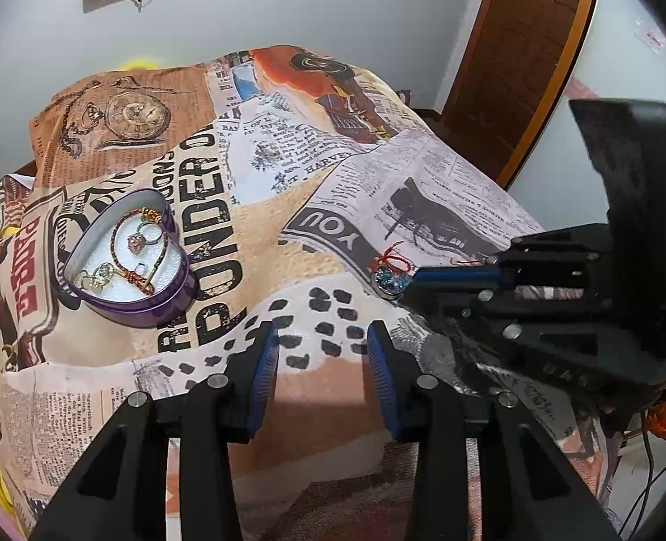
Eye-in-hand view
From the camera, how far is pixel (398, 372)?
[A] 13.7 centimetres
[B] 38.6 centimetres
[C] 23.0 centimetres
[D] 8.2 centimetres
[D]
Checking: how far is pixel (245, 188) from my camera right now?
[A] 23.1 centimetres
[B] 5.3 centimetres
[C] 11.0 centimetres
[A]
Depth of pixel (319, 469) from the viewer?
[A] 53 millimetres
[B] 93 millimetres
[B]
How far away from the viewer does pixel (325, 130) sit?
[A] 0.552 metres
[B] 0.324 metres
[B]
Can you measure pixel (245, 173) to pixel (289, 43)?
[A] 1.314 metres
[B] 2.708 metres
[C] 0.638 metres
[A]
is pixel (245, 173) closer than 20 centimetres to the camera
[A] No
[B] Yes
[A]
